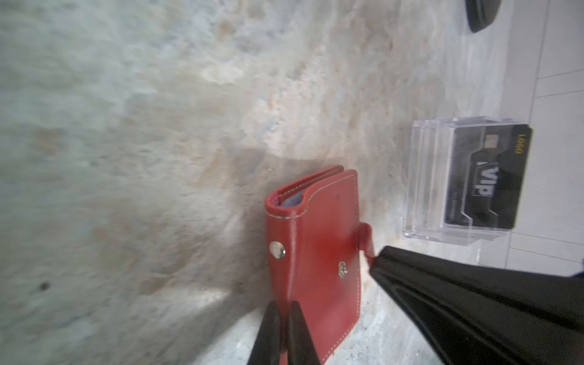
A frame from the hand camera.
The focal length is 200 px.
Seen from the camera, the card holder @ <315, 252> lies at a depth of 0.099 meters.
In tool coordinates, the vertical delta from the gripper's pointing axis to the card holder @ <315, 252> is 0.018 meters up.
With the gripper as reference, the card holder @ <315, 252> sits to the right.
